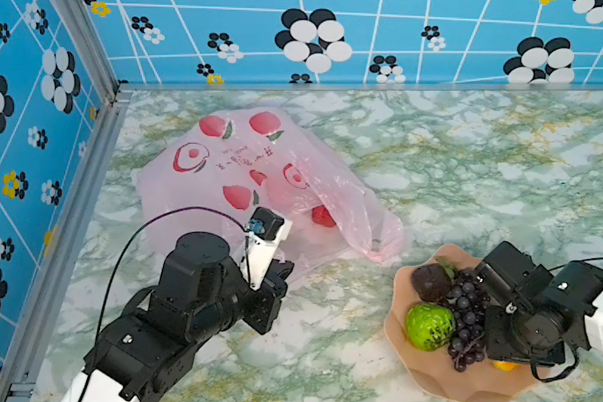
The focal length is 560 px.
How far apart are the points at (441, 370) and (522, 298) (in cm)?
25.4
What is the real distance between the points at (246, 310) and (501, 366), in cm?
39.2
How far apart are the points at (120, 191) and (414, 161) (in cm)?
56.9
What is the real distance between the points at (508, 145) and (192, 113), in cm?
66.1
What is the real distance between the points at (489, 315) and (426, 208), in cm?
30.2
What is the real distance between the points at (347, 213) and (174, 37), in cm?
54.9
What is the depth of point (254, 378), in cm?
84.5
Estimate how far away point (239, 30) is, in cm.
116.5
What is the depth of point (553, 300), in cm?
58.9
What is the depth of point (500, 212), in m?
1.034
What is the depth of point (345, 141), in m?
1.145
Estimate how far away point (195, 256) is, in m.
0.572
